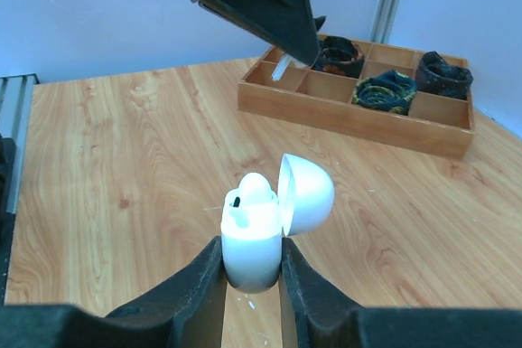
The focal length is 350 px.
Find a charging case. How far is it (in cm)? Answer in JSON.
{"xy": [255, 225], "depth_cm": 11.5}
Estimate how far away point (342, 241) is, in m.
0.39
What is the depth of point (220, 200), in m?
0.42
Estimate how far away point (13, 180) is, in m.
0.43
